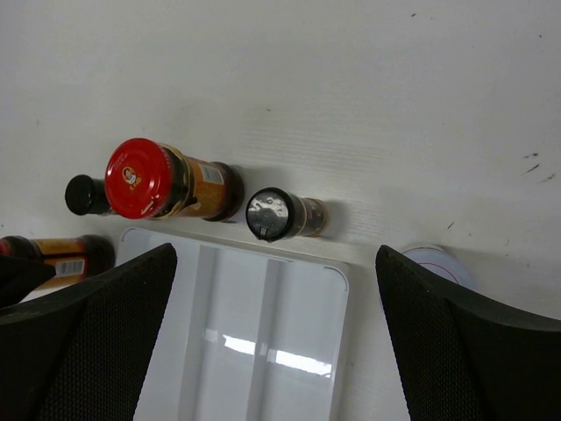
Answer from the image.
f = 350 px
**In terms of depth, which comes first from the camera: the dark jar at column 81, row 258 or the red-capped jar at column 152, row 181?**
I'd say the red-capped jar.

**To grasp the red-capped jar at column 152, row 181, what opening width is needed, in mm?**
My estimate is 57 mm.

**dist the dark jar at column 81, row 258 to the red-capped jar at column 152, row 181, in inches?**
Just about 8.5 in.

